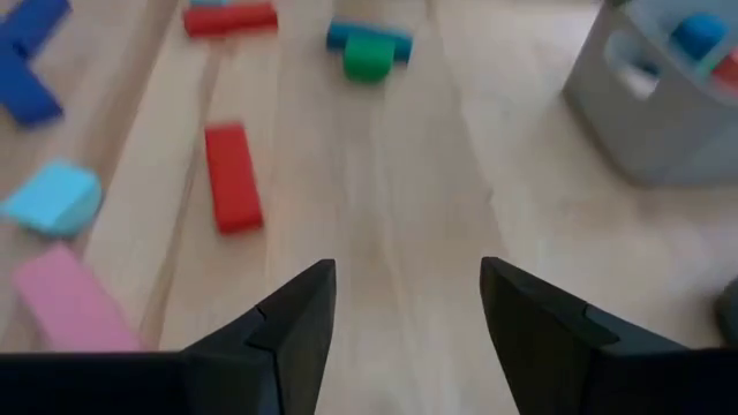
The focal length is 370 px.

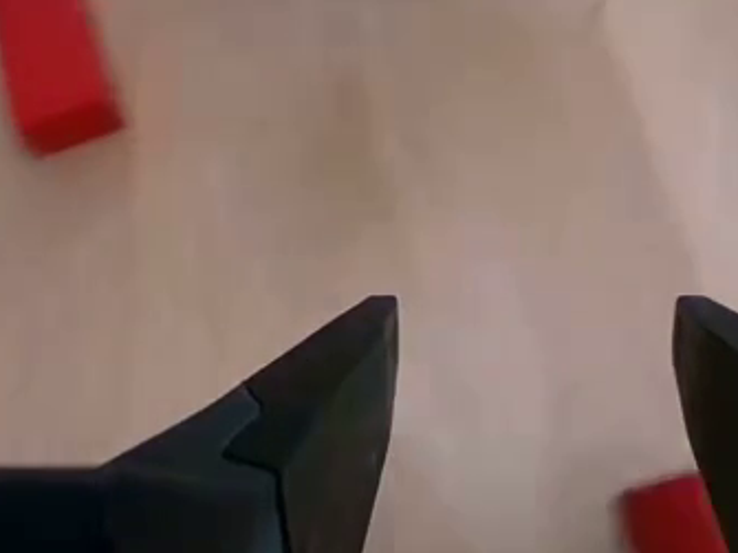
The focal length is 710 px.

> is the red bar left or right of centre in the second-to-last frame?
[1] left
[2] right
1
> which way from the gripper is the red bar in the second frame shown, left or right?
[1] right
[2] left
1
